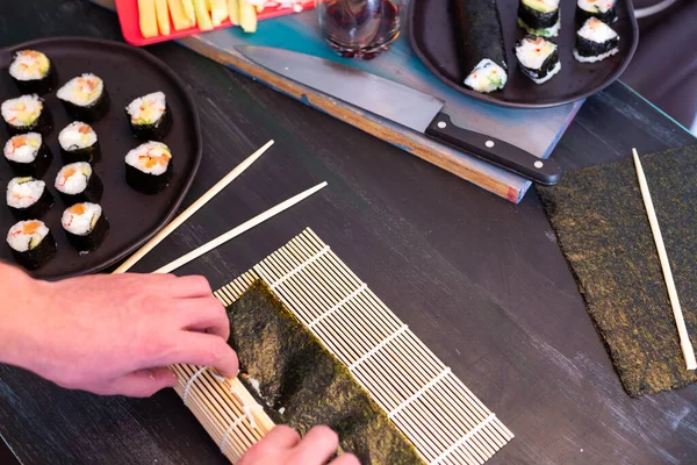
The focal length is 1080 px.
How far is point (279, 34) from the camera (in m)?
0.95
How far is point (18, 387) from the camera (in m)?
0.79
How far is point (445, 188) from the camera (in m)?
0.88
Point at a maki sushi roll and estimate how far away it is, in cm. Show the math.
Position in the image: (85, 98)
Edges: (63, 86), (107, 111)
Size in pixels = √((107 − 63)² + (111 − 86)²) = 51 px
Real size ≈ 4.1 cm
Distance = focal length × real size ÷ size in pixels = 1080 × 4.1 ÷ 51 = 86.8 cm
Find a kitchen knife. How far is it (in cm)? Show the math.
Position in the image: (400, 108)
Edges: (237, 48), (560, 176)
Size in pixels = √((560 − 237)² + (176 − 48)²) = 347 px
Real size ≈ 29.0 cm
Distance = focal length × real size ÷ size in pixels = 1080 × 29.0 ÷ 347 = 90.3 cm
